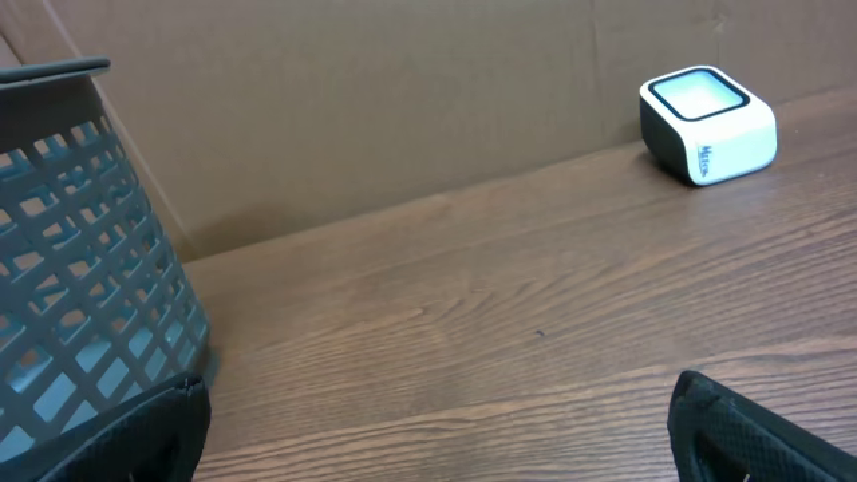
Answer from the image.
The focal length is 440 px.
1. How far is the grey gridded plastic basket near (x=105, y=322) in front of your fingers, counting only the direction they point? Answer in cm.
About 15.7 cm along the axis.
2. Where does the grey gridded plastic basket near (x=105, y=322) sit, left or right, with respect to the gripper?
Confirmed: left.
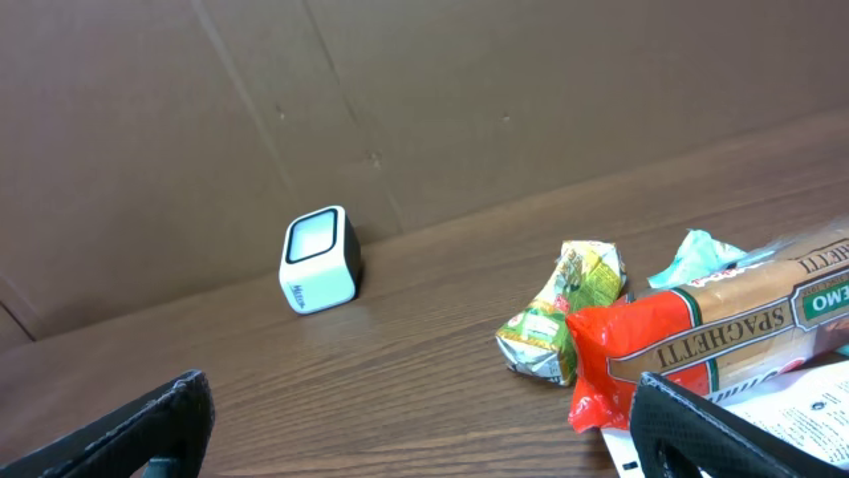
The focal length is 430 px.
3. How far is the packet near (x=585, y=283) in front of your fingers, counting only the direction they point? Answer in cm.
About 23.5 cm along the axis.
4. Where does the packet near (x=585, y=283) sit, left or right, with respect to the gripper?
Confirmed: right.
